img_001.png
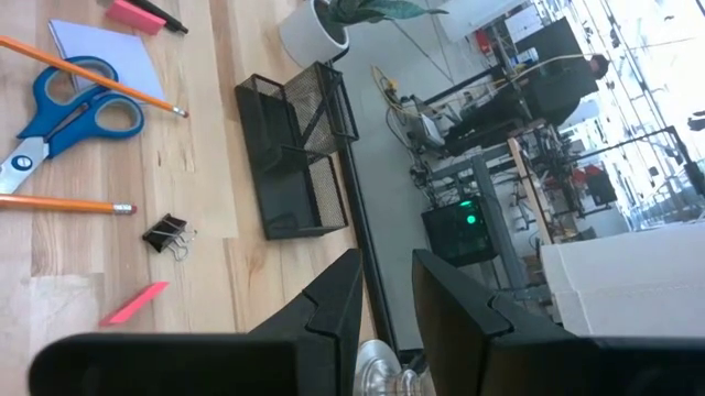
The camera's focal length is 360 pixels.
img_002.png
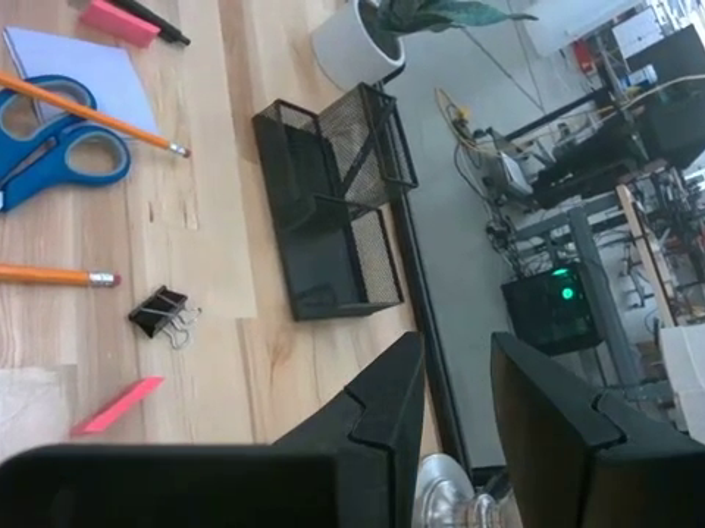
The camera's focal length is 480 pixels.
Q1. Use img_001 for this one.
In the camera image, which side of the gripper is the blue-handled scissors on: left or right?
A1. Left.

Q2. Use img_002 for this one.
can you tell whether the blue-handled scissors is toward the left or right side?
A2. Left.

